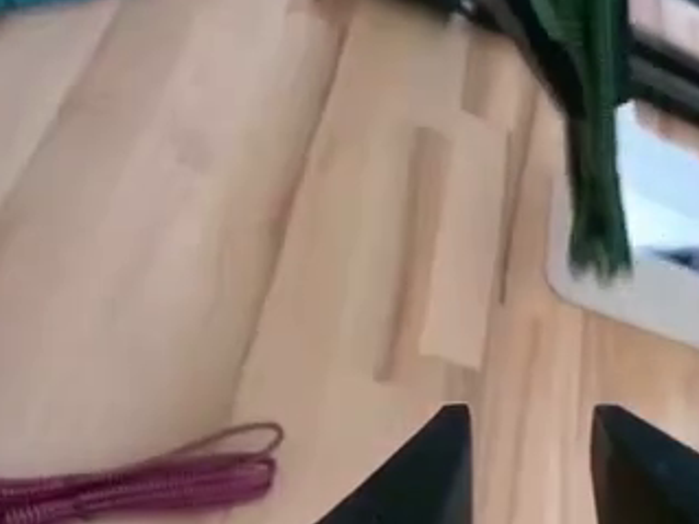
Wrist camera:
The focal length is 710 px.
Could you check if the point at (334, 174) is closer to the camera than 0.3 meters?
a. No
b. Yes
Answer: a.
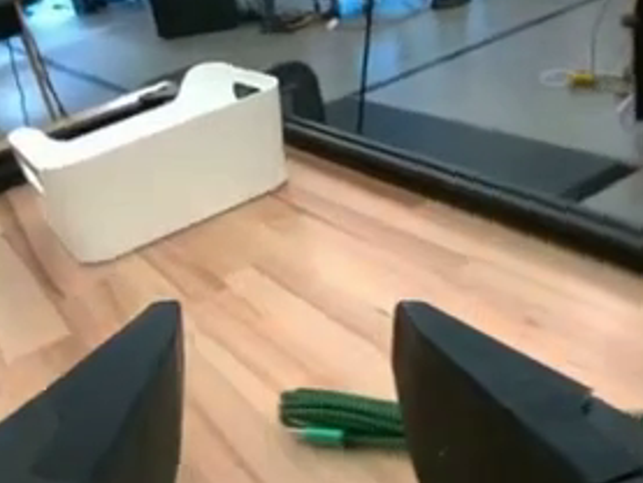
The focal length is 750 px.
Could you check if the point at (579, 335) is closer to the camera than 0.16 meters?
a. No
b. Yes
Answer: a.
